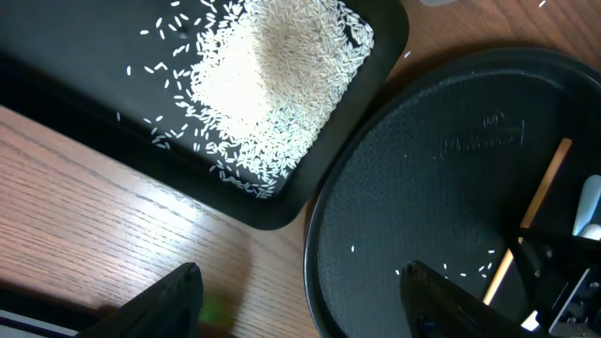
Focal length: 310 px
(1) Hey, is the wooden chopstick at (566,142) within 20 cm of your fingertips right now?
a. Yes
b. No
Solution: b. No
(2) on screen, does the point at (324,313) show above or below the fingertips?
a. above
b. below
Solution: b. below
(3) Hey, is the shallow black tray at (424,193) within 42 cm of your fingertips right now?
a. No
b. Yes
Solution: b. Yes
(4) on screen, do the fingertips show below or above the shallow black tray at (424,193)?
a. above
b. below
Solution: b. below
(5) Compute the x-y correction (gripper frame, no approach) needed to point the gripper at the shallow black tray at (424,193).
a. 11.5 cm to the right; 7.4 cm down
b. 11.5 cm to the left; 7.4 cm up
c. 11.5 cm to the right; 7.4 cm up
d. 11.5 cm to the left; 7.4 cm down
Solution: a. 11.5 cm to the right; 7.4 cm down
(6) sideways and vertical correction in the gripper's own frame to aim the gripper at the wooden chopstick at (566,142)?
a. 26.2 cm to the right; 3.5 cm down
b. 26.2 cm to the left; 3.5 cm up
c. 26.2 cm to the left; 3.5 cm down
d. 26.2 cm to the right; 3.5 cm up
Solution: a. 26.2 cm to the right; 3.5 cm down
